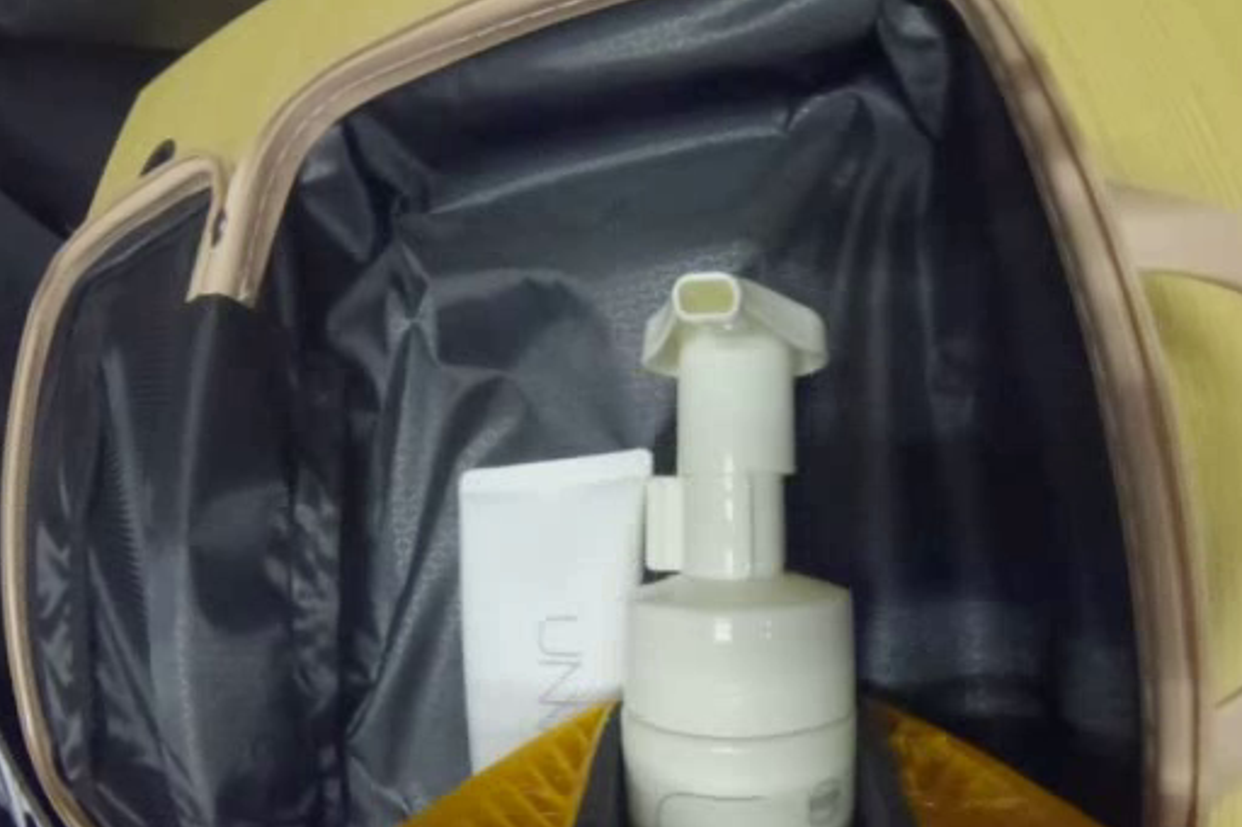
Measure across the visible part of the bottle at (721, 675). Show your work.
Actual size ~ 3.7 cm
Edge pixels: (627, 675), (855, 675)
Size in pixels = 855 - 627 = 228 px
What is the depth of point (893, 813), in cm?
10.0
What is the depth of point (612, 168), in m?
0.232
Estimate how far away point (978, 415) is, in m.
0.183
